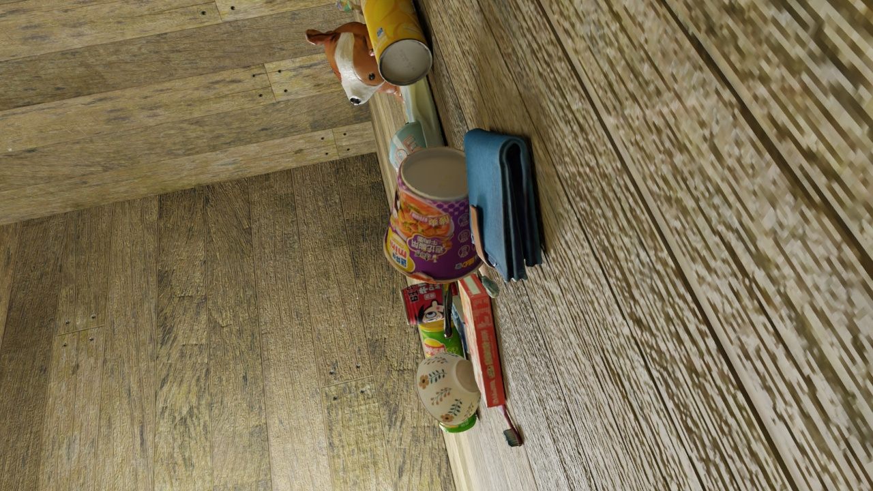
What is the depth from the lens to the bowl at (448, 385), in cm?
96.5
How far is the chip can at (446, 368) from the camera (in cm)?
113.0
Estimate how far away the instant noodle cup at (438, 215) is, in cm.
61.6
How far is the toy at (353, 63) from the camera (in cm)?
94.8
